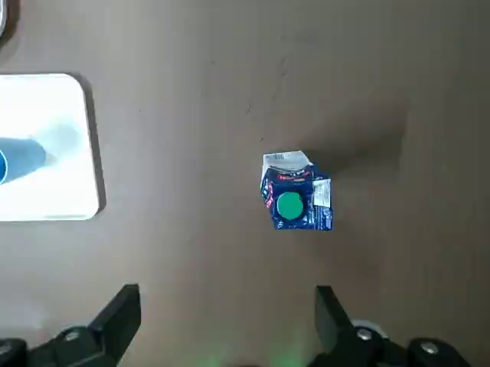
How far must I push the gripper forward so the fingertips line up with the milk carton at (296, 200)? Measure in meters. 0.212 meters.
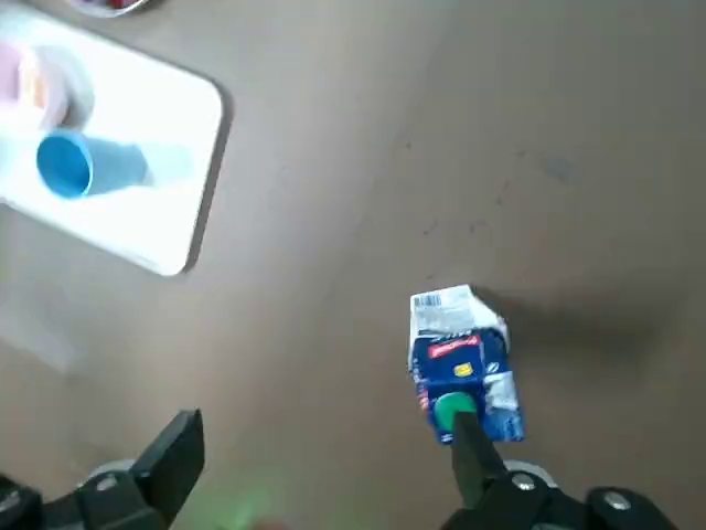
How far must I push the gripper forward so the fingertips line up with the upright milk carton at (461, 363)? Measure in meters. 0.201 meters.
